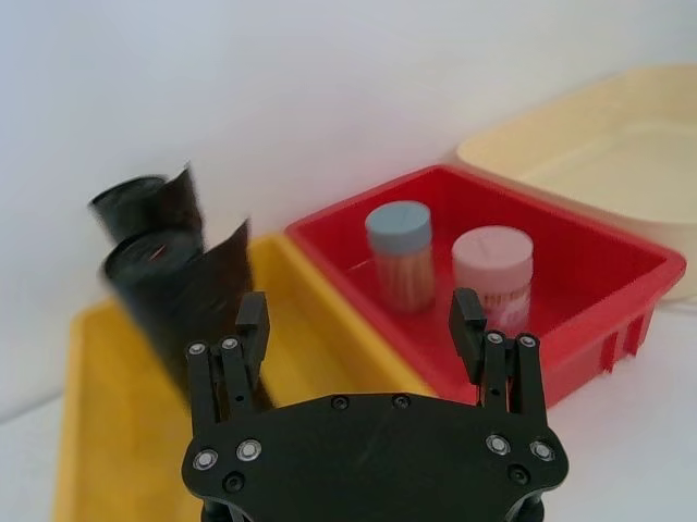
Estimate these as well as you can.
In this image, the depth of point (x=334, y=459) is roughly 10.0 centimeters.
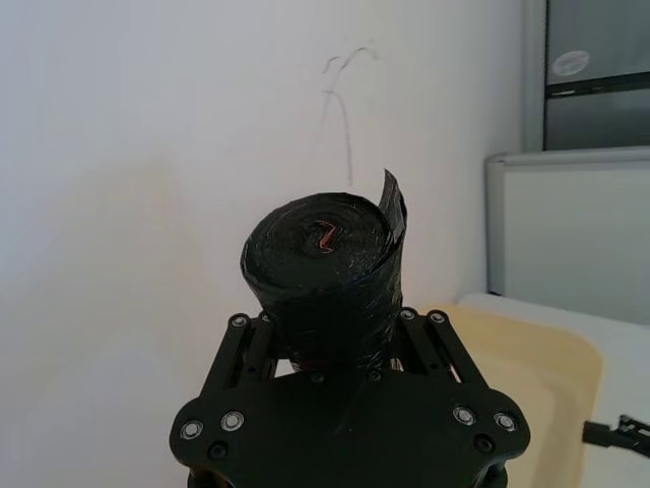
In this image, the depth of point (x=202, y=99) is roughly 30.5 centimeters.
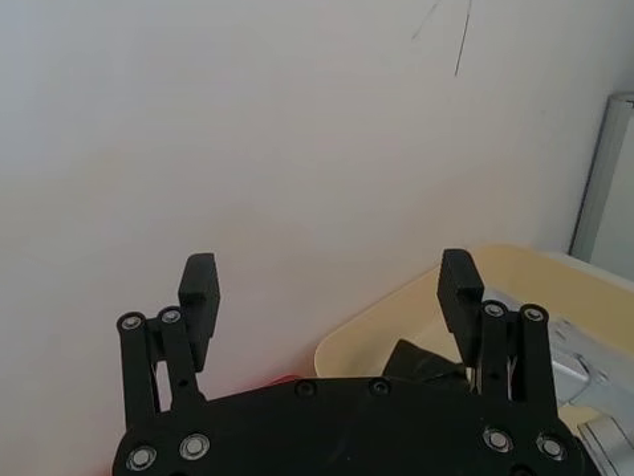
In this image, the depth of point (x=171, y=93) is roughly 32.2 centimeters.
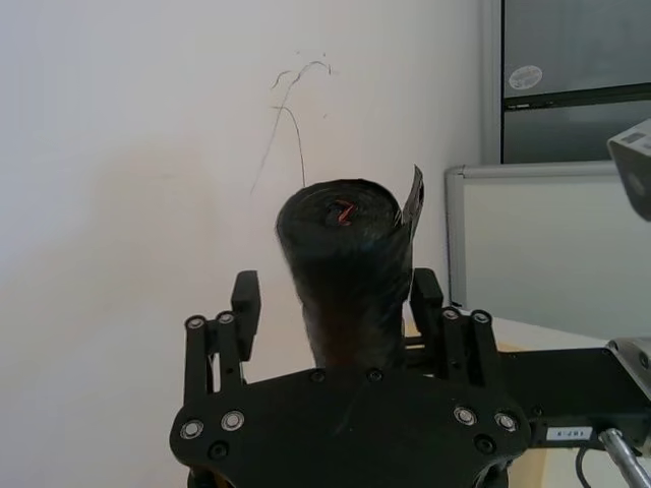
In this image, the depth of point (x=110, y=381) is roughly 28.5 centimeters.
